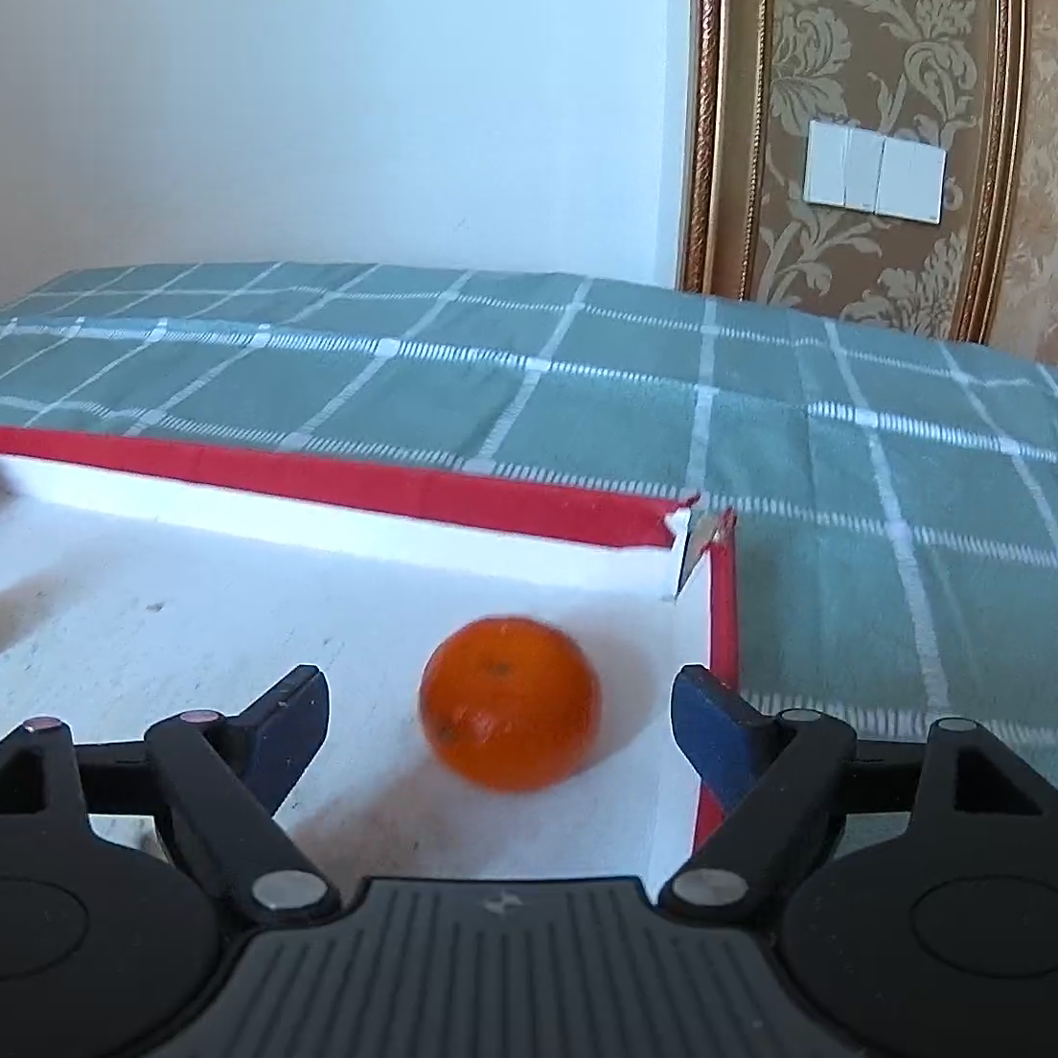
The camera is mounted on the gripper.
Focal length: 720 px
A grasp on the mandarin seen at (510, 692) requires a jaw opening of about 42 millimeters.
